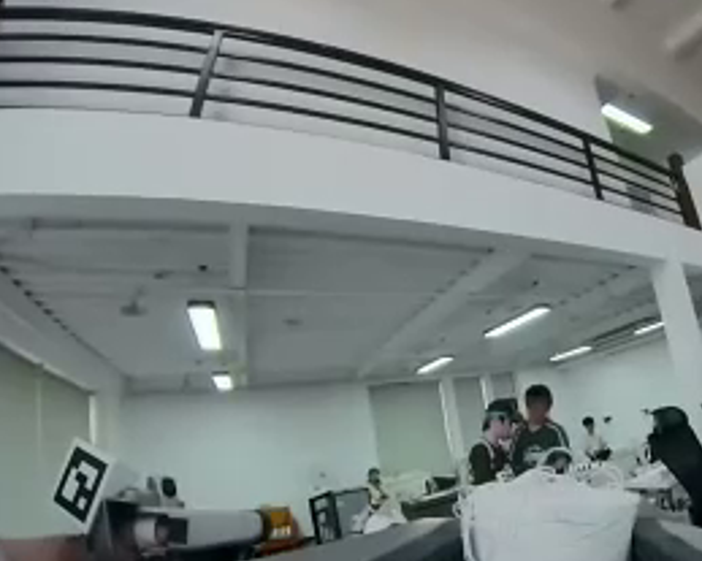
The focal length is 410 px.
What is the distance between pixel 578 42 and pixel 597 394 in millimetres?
5257

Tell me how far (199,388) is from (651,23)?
848.5cm

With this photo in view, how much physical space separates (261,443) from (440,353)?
9.920ft

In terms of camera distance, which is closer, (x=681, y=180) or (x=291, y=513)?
(x=681, y=180)

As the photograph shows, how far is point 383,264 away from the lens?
334.6cm

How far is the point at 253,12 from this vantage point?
2818 millimetres

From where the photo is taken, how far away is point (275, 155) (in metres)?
2.213

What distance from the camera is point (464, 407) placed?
6.444 meters

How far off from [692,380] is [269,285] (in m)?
3.629

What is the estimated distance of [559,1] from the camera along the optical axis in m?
3.880

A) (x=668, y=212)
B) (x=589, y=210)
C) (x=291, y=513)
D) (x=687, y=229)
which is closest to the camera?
(x=589, y=210)

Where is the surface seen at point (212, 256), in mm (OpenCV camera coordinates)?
(-942, -167, 3030)

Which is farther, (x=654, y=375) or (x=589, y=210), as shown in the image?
(x=654, y=375)

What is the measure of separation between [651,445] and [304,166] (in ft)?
7.735

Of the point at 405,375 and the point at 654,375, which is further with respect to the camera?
the point at 405,375

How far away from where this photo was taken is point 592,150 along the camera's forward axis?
129.22 inches

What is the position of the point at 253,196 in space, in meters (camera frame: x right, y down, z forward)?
(-0.477, -0.398, 2.133)

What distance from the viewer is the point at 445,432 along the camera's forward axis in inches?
260.65

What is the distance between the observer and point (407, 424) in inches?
260.65

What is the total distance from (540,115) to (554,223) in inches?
45.75

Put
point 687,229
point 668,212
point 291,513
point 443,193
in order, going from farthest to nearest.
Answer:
point 291,513
point 668,212
point 687,229
point 443,193

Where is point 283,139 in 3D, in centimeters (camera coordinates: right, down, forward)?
(-37.4, -71.5, 224.2)

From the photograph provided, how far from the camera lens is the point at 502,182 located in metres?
2.514
